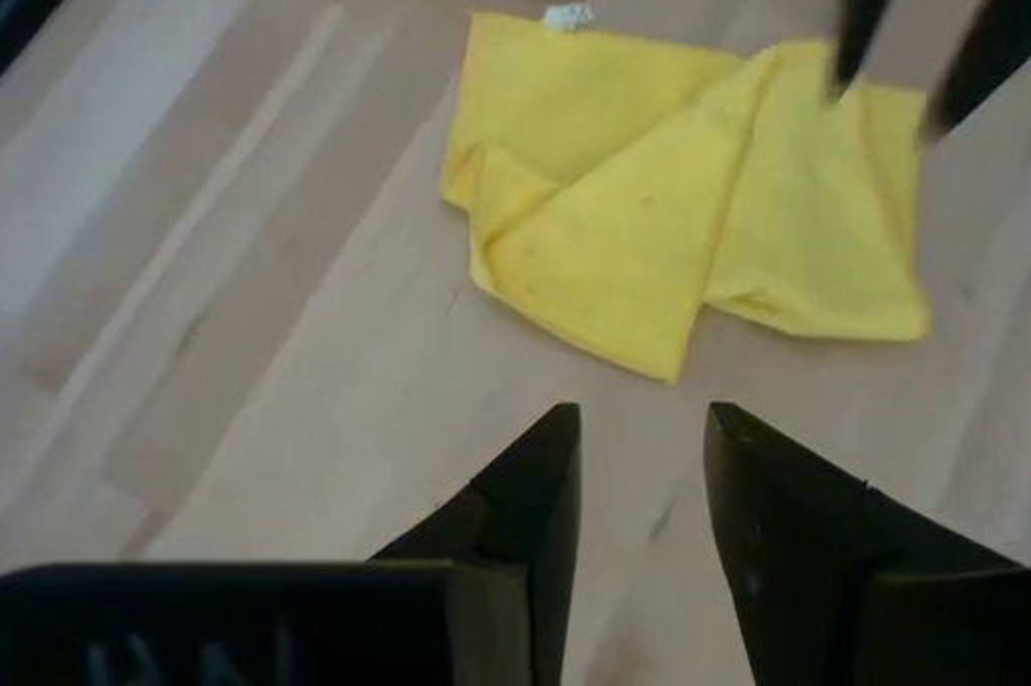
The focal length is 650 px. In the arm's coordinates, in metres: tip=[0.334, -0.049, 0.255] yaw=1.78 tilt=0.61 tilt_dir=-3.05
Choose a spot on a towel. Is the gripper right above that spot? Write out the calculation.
Towel: at (673, 202)
Going straight down, the gripper lands at: (559, 484)
Error right in the image ≈ 0.065 m
Error up in the image ≈ 0.164 m
Image right, in the arm's axes = (cos(yaw), sin(yaw)) = (cos(1.78), sin(1.78)) = (-0.208, 0.978)
Image up, in the arm's axes = (-sin(yaw), cos(yaw)) = (-0.978, -0.208)
Move = error right * image right + error up * image up = 0.065 * (-0.208, 0.978) + 0.164 * (-0.978, -0.208) = (-0.174, 0.029) m
Goal = tip + move = (0.334, -0.049) + (-0.174, 0.029) = (0.160, -0.020) m
Distance to move = sqrt((-0.174)^2 + 0.029^2) = 0.176 m
Lined up (within 0.02 m)? 0.176 >= 0.02, so no
